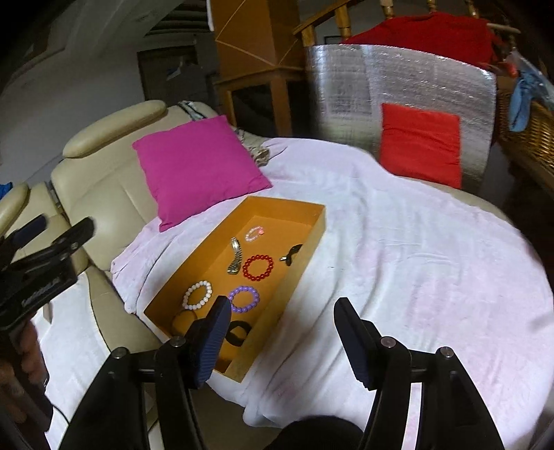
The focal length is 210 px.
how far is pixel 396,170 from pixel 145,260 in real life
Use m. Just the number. 0.964
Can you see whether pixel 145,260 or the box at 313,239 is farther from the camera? pixel 145,260
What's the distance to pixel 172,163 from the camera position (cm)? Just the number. 58.5
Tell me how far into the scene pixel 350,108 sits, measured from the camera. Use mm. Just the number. 915
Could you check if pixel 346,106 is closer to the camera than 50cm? No.
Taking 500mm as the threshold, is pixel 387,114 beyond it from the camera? Yes.
